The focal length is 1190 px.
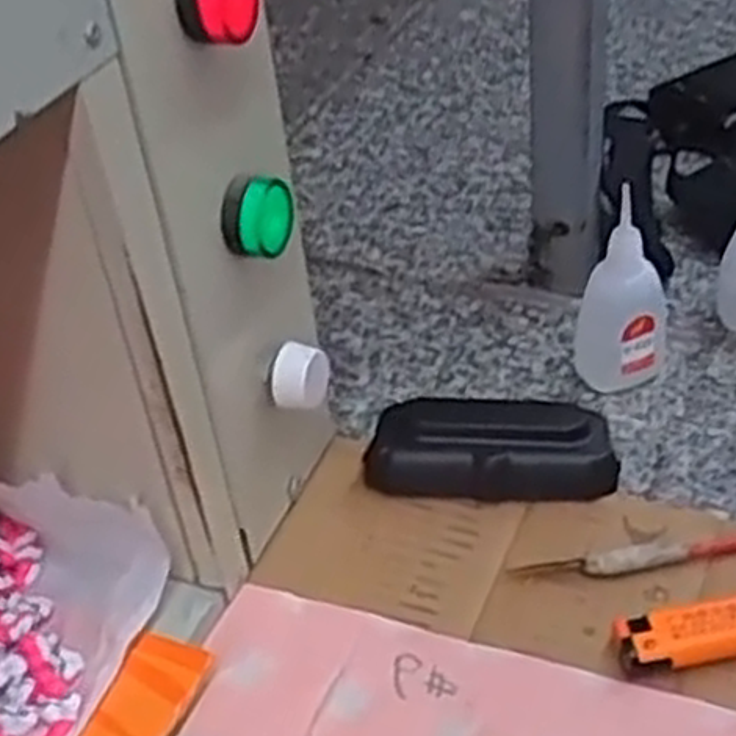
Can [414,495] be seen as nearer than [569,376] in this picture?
Yes

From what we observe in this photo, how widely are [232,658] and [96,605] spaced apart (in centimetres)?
5.3

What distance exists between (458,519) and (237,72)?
19.8 cm

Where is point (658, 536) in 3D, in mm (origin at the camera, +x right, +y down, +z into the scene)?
(117, 68, 467)

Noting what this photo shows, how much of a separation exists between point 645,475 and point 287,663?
181mm

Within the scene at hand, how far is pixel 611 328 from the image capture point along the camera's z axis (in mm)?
547

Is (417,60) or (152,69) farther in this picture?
(417,60)

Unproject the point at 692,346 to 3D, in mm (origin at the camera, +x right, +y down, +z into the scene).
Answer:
(162, -11, 583)

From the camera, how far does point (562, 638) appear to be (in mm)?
442

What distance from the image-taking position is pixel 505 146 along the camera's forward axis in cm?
75.3

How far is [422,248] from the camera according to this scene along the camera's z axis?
67.6cm

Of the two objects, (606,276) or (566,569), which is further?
(606,276)

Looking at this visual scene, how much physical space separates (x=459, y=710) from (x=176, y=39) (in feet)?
0.80

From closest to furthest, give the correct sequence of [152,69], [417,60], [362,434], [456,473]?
[152,69], [456,473], [362,434], [417,60]

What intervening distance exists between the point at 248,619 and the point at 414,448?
0.10m

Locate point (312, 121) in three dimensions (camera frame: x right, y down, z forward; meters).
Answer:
(-0.035, -0.160, 0.795)

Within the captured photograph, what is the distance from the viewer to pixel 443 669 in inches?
17.07

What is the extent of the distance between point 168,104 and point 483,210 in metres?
0.35

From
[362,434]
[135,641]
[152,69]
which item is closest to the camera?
[152,69]

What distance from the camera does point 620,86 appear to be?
31.58 inches

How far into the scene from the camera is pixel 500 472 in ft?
1.63

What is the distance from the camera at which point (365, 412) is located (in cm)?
56.3

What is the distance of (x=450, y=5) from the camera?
2.964 ft
